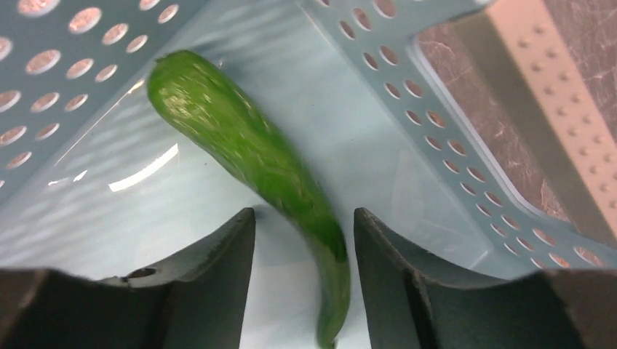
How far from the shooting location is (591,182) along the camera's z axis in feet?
0.254

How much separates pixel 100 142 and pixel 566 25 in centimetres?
22.5

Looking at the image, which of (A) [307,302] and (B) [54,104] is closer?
(B) [54,104]

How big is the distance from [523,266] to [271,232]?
0.129 metres

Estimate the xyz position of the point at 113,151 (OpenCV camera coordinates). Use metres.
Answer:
(-0.082, -0.010, 0.132)

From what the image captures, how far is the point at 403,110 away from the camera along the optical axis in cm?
13.3

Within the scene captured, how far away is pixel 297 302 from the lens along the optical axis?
16.8 centimetres

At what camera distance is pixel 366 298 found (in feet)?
0.361

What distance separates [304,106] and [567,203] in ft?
0.329

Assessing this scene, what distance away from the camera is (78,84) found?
99 mm

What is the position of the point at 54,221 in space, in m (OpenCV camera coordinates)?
(-0.110, 0.020, 0.136)

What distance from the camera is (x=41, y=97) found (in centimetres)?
9.0

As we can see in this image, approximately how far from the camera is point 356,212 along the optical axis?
130 millimetres

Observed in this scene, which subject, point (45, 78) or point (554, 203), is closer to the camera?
point (45, 78)

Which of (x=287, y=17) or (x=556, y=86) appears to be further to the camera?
(x=287, y=17)

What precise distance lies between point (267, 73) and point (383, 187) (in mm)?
77

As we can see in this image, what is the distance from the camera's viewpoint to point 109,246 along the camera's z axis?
0.470 feet

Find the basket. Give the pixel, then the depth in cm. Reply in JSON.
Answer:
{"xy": [407, 87], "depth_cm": 11.5}

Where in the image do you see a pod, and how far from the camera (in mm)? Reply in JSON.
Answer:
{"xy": [247, 153], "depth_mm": 112}
